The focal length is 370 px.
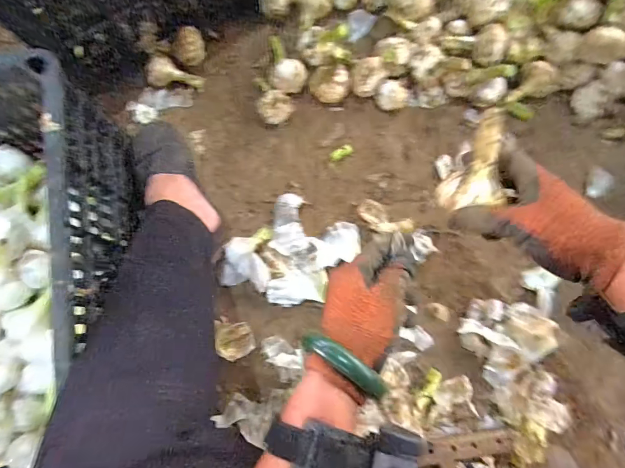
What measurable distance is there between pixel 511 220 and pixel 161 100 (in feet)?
1.75

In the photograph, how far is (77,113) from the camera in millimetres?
416

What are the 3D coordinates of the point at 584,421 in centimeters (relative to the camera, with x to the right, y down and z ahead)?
(38.9, 26.9, 53.6)

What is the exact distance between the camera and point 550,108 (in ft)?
1.99

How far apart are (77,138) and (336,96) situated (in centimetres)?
34.6

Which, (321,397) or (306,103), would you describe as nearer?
(321,397)

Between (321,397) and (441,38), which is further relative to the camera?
(441,38)

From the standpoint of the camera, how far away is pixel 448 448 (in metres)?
0.51

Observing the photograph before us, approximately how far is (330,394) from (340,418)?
0.02m

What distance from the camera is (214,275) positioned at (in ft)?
1.83

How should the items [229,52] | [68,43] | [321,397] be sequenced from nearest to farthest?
[321,397] → [68,43] → [229,52]

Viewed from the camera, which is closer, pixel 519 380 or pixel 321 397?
pixel 321 397

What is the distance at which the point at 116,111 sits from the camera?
578 mm

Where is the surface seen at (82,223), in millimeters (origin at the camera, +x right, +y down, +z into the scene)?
(-243, -11, 396)

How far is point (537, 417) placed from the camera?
489 mm

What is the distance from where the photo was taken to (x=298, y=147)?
0.58 meters

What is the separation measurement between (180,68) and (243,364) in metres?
0.47

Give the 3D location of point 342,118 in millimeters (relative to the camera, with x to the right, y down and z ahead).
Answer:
(47, -181, 590)

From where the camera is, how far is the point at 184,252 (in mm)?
545

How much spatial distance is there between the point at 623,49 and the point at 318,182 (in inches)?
17.52

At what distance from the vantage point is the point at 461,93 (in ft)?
1.87

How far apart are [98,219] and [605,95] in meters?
0.72

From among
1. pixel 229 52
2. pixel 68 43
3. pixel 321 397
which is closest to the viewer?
pixel 321 397
